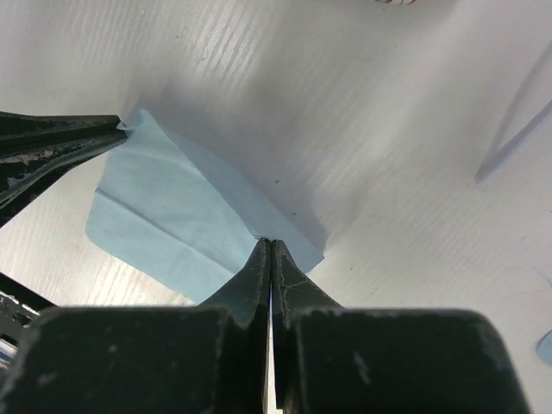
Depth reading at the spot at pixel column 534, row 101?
15cm
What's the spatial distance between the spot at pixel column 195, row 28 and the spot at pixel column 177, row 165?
7cm
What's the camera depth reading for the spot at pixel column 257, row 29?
16cm
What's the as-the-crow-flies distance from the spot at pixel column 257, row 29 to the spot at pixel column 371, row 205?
10cm
